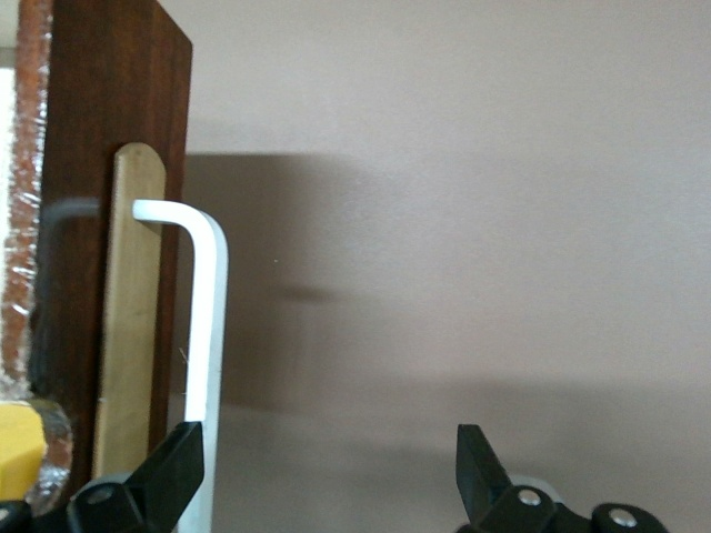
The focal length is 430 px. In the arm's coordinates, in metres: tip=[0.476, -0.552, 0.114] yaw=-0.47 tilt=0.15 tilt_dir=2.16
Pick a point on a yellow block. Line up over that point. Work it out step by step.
Yellow block: at (23, 444)
Going straight down, the gripper lands at: (369, 361)
Gap right in the image ~ -0.115 m
Gap up in the image ~ -0.001 m
Image right, in the arm's axes = (cos(yaw), sin(yaw)) = (cos(-0.47), sin(-0.47)) = (0.892, -0.453)
Image up, in the arm's axes = (-sin(yaw), cos(yaw)) = (0.453, 0.892)
Move = gap right * image right + gap up * image up = -0.115 * (0.892, -0.453) + (-0.001) * (0.453, 0.892) = (-0.103, 0.051) m
Target = tip + move = (0.476, -0.552) + (-0.103, 0.051) = (0.373, -0.501) m
Length of the move = sqrt((-0.103)**2 + 0.051**2) = 0.115 m
Lined up to begin with (within 0.02 m)? 0.115 >= 0.02, so no
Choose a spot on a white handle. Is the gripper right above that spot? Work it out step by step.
White handle: at (206, 232)
Going straight down, the gripper lands at: (369, 361)
Gap right in the image ~ -0.041 m
Gap up in the image ~ 0.077 m
Image right, in the arm's axes = (cos(yaw), sin(yaw)) = (cos(-0.47), sin(-0.47)) = (0.892, -0.453)
Image up, in the arm's axes = (-sin(yaw), cos(yaw)) = (0.453, 0.892)
Move = gap right * image right + gap up * image up = -0.041 * (0.892, -0.453) + 0.077 * (0.453, 0.892) = (-0.002, 0.087) m
Target = tip + move = (0.476, -0.552) + (-0.002, 0.087) = (0.474, -0.465) m
Length of the move = sqrt((-0.002)**2 + 0.087**2) = 0.087 m
Lined up (within 0.02 m)? 0.087 >= 0.02, so no
